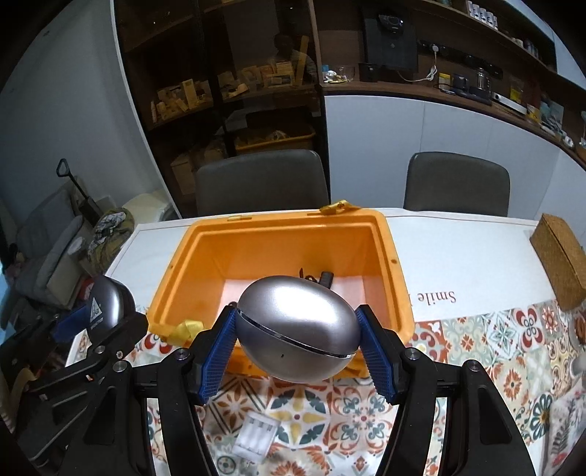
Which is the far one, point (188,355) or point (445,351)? Point (445,351)
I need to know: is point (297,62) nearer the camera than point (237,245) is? No
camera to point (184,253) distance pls 11.8 inches
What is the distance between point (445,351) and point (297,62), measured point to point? 39.5 inches
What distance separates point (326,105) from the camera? 26.5 inches
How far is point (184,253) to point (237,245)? 3.4 inches
